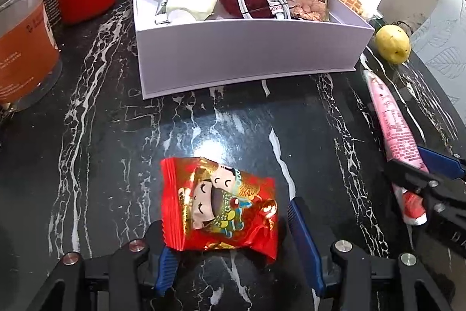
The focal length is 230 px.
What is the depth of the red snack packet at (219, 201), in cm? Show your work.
Physical size ≈ 3.9 cm
Endpoints: (213, 249), (224, 166)
Size in pixels = √((224 - 213)² + (249 - 166)²) = 84 px
Distance from the camera = focal length × physical size / size in pixels = 230 × 3.9 / 84 = 10.7 cm
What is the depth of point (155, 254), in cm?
7.3
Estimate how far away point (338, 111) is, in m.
0.190
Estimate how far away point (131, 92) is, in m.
0.167
